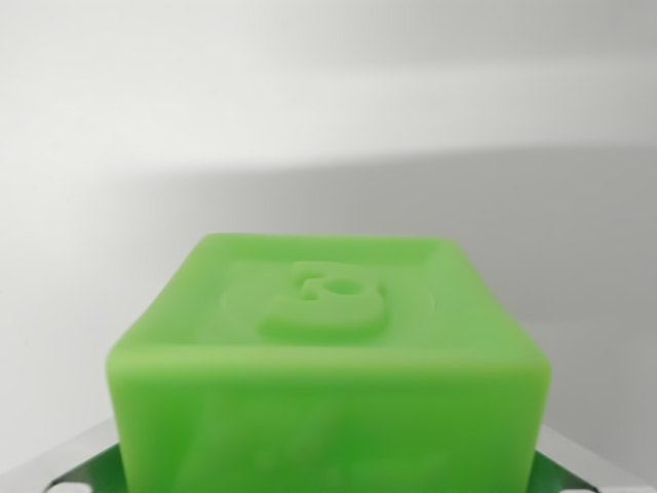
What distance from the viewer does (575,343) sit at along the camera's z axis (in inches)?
7.18

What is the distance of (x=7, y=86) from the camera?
0.516 ft

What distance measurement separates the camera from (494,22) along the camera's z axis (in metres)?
0.152

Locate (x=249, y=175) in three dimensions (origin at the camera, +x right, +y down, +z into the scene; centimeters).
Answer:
(-2.8, -2.3, 16.5)

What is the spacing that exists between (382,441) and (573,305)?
129 millimetres

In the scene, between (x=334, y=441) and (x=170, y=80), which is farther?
(x=170, y=80)

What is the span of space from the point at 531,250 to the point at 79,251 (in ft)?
0.489

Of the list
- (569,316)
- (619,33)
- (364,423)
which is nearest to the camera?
(364,423)

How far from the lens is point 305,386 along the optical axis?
6.9 cm

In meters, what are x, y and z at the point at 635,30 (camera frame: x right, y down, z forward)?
(0.087, -0.064, 0.153)

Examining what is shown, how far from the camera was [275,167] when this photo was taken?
0.540ft

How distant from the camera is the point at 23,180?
0.544 ft

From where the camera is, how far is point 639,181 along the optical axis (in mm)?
166

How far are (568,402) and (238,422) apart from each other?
0.156 m

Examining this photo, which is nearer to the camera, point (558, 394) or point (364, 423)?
point (364, 423)

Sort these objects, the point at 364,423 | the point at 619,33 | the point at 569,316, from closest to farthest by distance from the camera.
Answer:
1. the point at 364,423
2. the point at 619,33
3. the point at 569,316

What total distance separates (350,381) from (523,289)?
0.123 metres

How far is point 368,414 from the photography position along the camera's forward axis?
0.234 feet

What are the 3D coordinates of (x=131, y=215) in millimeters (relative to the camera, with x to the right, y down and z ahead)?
(-66, -11, 169)

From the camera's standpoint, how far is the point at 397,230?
0.170 meters

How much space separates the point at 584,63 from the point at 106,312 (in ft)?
0.566

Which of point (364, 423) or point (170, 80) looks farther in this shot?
point (170, 80)
